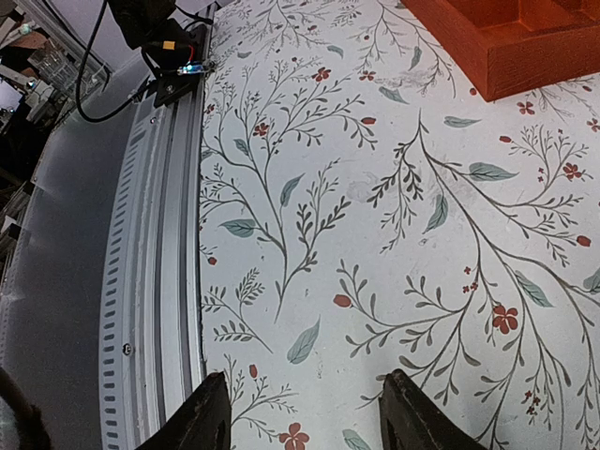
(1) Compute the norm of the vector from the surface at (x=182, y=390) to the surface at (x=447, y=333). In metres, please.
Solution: 0.176
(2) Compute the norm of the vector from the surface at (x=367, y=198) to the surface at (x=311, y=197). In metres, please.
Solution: 0.039
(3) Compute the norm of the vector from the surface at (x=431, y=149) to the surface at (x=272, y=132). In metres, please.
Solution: 0.133
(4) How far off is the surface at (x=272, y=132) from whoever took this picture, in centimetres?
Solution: 26.4
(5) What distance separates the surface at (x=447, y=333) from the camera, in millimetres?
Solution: 147
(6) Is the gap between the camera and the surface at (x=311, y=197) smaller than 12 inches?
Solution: Yes
